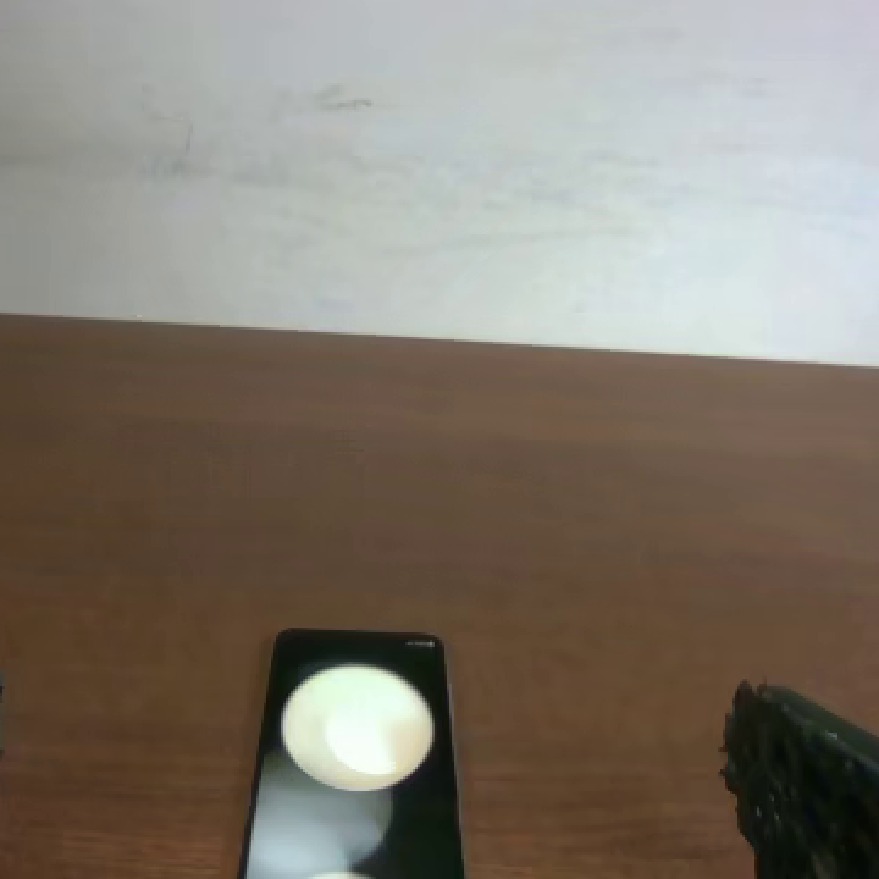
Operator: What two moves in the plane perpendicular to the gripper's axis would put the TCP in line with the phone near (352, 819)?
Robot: 8 mm left, 163 mm down
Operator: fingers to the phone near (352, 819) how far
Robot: 199 mm
